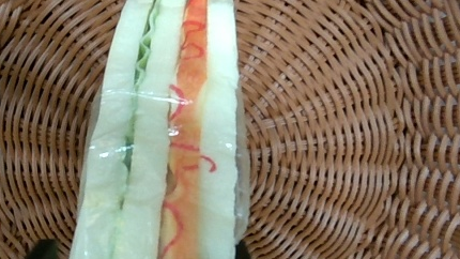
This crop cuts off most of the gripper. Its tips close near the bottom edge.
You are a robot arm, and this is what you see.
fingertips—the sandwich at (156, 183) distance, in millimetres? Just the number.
46
